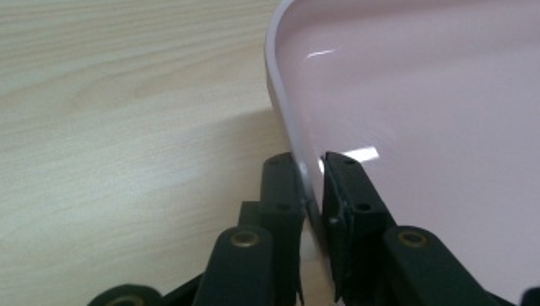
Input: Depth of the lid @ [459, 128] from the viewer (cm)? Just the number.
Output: 17.5
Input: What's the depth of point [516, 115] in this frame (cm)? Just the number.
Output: 18.2
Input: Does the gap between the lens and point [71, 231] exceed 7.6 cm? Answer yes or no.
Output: yes
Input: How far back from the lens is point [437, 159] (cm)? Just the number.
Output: 17.0
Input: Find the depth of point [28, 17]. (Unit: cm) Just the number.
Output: 19.5
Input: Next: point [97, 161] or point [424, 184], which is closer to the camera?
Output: point [424, 184]
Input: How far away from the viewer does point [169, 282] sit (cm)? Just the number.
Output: 19.4
